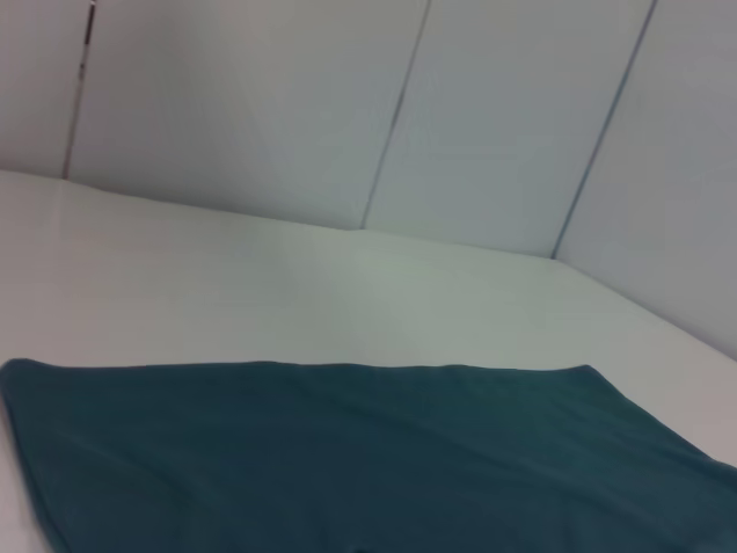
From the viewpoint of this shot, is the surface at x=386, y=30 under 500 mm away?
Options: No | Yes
No
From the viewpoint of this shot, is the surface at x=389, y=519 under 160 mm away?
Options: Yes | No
No
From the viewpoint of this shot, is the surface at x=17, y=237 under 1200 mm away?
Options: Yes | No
Yes
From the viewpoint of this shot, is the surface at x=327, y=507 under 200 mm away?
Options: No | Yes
No
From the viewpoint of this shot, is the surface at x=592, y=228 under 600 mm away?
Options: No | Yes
No
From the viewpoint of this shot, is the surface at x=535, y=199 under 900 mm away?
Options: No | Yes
No
